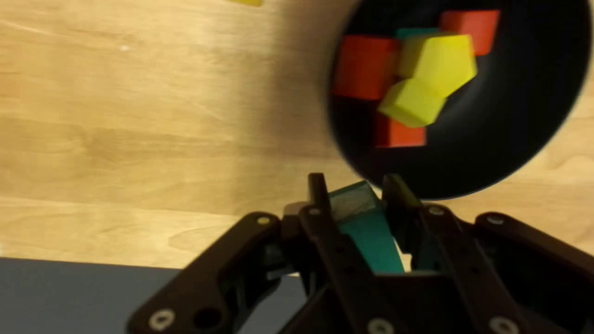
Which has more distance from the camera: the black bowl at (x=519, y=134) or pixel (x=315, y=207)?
the black bowl at (x=519, y=134)
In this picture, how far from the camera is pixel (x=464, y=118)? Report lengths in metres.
0.289m
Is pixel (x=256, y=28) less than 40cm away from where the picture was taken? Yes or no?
yes
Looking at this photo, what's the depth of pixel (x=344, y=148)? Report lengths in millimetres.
236mm
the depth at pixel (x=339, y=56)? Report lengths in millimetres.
233mm
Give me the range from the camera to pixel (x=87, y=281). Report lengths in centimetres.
35.7cm
